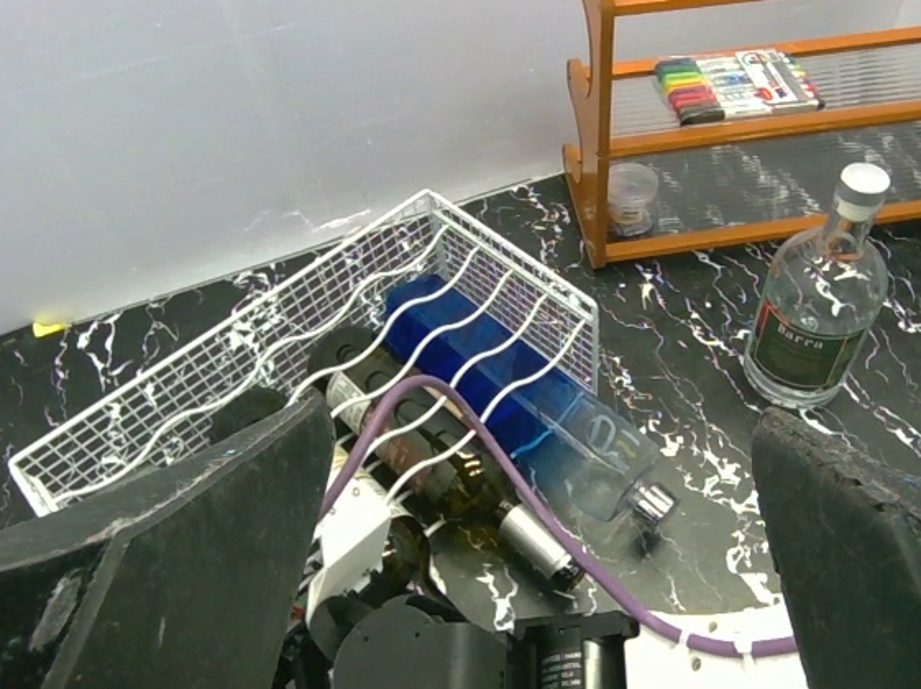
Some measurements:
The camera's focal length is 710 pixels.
Q1. For alignment with the dark labelled bottle at x=462, y=486, would you move the gripper left or right?
A1. left

Q2. Along the approach direction, how far is the dark labelled bottle at x=462, y=486 past the fingertips?
A2. 17.0 cm

